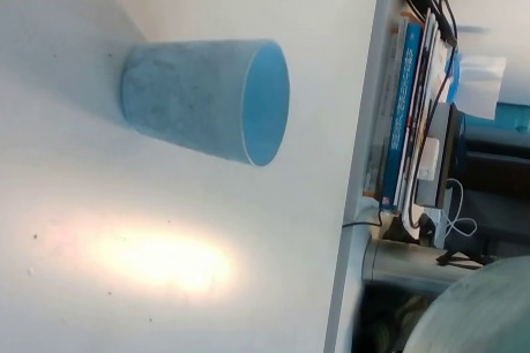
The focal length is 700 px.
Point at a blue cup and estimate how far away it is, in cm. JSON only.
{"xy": [208, 99], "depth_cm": 40.7}
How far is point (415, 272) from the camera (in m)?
1.17
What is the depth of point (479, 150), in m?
2.71
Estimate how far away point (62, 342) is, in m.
0.42
